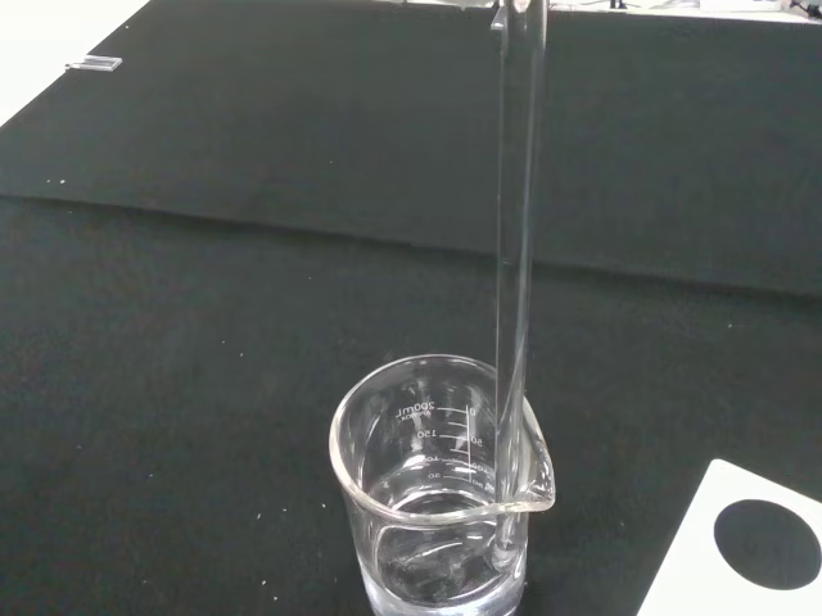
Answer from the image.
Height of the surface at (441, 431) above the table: 6.0 cm
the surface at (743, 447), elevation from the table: 0.0 cm
